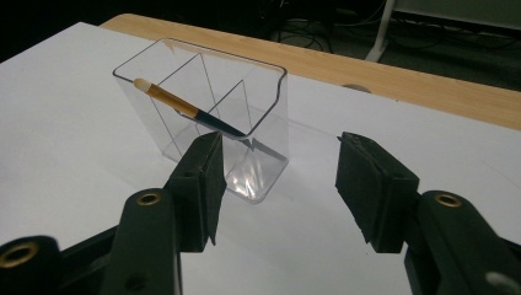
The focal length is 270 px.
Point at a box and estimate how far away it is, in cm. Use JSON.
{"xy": [232, 85], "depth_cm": 23.2}
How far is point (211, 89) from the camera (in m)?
0.25
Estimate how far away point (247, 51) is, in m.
0.45
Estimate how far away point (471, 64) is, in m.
1.46
